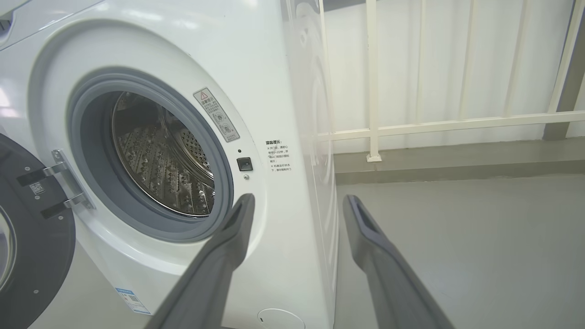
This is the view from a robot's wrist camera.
I need the depth offset of the pale railing at (438,123) relative to the spot at (304,118), please. In cm, please.
Answer:
71.3 cm.
At what distance from the camera does the spot at (216,284) appear, in cm?
Answer:
6.3 cm.
depth from camera for the spot at (414,167)
In cm, please.
Answer:
104.1 cm.
Along the viewing direction, how far away is the spot at (353,149), in cm?
Answer:
122.9 cm.
please estimate depth for the spot at (350,169)
In cm, please.
Answer:
112.1 cm.
Could you estimate how far the spot at (414,135) is from the camera, in cm?
Answer:
118.3 cm.
What's the z-distance of the spot at (231,222) from the camera, in cm?
Answer:
8.5 cm.
What distance separates the spot at (414,135) from the pale railing at (438,123), in cm?
Answer:
17.2 cm.
